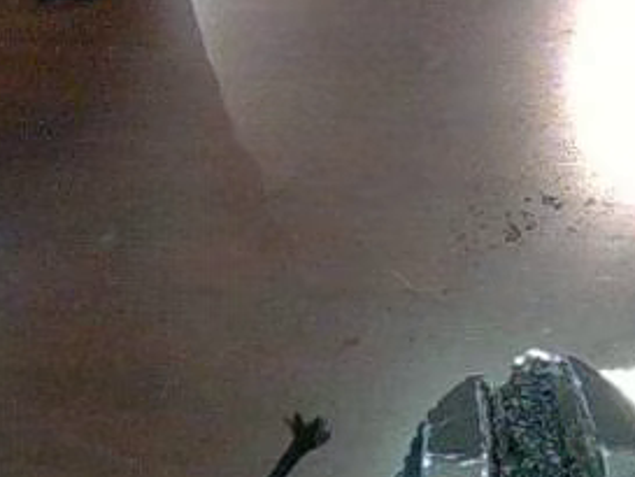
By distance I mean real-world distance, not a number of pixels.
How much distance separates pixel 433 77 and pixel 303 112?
0.058 meters

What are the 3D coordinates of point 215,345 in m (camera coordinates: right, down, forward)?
(-0.033, 0.035, 0.311)

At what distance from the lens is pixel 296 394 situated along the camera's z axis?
28.8 centimetres

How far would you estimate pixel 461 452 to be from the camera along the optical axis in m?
0.085

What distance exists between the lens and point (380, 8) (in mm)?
466

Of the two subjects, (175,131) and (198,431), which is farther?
(175,131)

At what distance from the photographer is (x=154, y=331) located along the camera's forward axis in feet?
1.060

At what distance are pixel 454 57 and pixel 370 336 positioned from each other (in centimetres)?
16.8

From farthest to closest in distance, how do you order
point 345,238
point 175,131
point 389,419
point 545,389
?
1. point 175,131
2. point 345,238
3. point 389,419
4. point 545,389

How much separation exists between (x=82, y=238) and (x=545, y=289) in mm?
177

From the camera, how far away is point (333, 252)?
1.101 feet

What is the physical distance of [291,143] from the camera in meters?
0.392

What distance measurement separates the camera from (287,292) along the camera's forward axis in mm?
324

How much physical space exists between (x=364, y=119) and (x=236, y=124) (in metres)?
0.056

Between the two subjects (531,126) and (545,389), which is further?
(531,126)

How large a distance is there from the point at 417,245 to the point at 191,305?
3.14 inches

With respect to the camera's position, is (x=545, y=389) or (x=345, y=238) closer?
(x=545, y=389)

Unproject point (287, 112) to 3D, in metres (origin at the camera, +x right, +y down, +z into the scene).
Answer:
(-0.012, -0.053, 0.410)

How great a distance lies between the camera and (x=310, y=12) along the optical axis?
1.565 feet

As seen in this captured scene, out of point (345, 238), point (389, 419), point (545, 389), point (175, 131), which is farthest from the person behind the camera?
point (175, 131)

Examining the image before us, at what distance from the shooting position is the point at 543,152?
1.166 ft

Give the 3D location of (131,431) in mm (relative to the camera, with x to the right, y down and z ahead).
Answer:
(-55, 58, 290)

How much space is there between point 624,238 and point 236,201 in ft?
0.481
